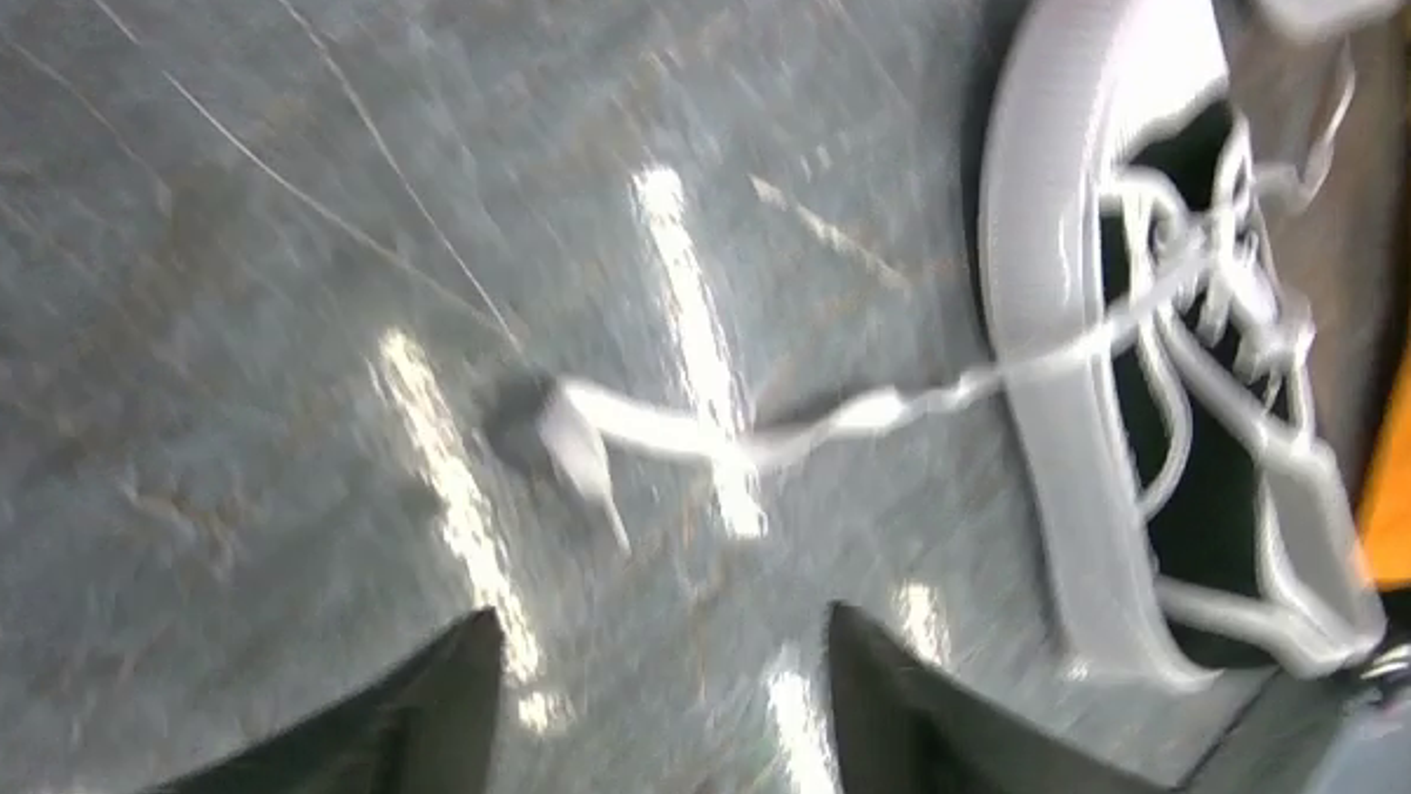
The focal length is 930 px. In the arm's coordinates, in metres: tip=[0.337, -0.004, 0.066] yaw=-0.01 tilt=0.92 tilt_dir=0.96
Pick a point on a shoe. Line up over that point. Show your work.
Shoe: at (1189, 487)
Where the gripper would land: (499, 568)
Error right in the image ≈ 0.210 m
Error up in the image ≈ 0.005 m
Image right, in the arm's axes = (cos(yaw), sin(yaw)) = (cos(-0.01), sin(-0.01)) = (1.000, -0.010)
Image up, in the arm's axes = (-sin(yaw), cos(yaw)) = (0.010, 1.000)
Move = error right * image right + error up * image up = 0.210 * (1.000, -0.010) + 0.005 * (0.010, 1.000) = (0.210, 0.003) m
Target = tip + move = (0.337, -0.004) + (0.210, 0.003) = (0.547, -0.001) m
Distance to move = sqrt(0.210^2 + 0.003^2) = 0.210 m
Lined up already (within 0.02 m)? 0.210 >= 0.02, so no
